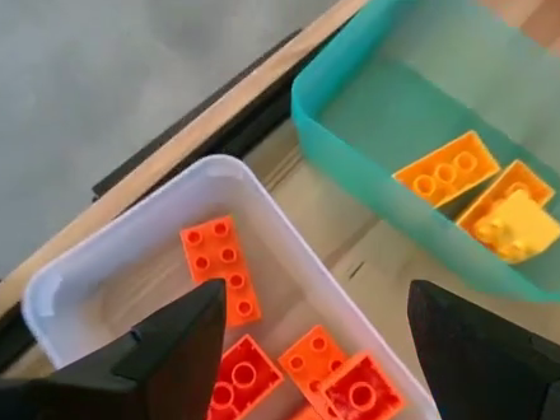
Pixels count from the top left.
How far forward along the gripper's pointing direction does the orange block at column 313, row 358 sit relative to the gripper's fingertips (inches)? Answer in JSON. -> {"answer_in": 3.8}
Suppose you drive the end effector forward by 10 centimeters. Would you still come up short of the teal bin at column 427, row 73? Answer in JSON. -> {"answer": true}
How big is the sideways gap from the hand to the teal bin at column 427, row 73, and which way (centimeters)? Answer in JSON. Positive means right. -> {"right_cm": 9.2}
